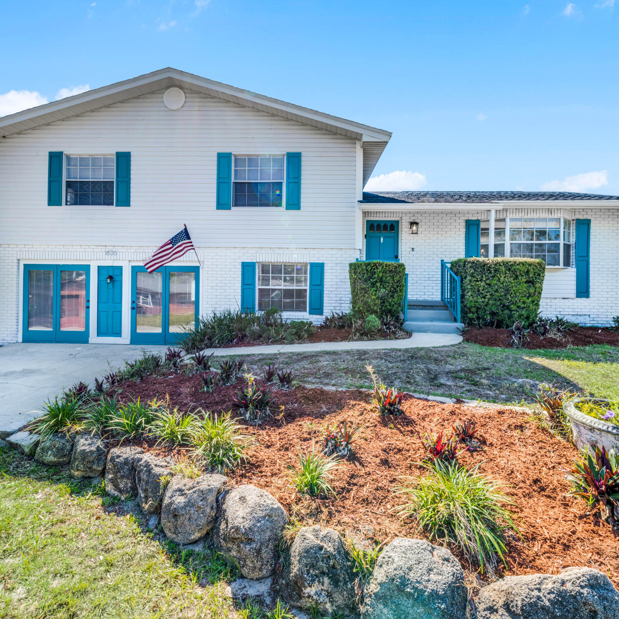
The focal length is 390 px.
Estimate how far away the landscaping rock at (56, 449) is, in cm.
345.1
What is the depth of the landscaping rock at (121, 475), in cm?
302.7
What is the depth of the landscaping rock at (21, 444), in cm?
368.8
